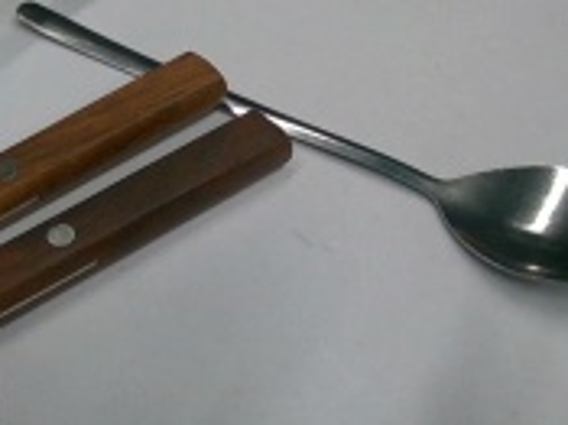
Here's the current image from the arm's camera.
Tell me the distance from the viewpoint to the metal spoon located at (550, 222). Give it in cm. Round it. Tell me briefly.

16 centimetres, roughly.

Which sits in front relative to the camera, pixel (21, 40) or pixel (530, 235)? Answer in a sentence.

Pixel (530, 235) is nearer the lens.

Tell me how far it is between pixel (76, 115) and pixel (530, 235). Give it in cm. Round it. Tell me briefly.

Somewhere around 11 centimetres.

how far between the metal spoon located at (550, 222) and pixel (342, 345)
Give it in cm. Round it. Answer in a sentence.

The distance is about 6 centimetres.

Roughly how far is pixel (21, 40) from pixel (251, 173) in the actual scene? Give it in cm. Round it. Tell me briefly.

Close to 9 centimetres.

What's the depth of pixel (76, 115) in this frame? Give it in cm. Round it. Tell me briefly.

Maybe 17 centimetres.

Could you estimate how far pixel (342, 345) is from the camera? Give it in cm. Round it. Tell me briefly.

Looks like 15 centimetres.

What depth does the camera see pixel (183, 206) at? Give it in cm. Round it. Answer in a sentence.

I'd say 16 centimetres.

